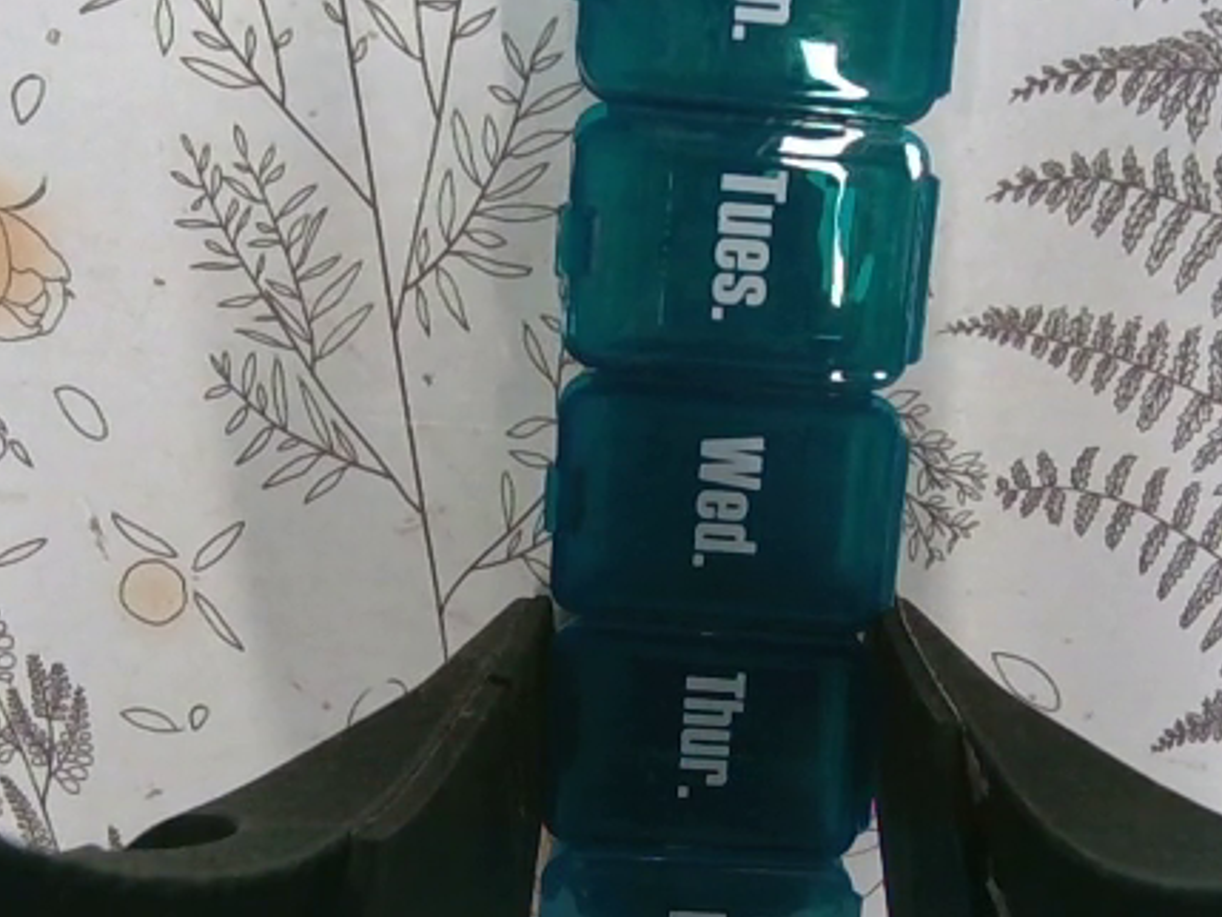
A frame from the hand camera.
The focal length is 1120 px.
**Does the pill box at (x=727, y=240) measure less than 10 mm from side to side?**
no

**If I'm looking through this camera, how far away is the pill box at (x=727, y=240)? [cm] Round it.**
12 cm.

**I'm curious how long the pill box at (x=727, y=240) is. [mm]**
Maybe 40 mm.

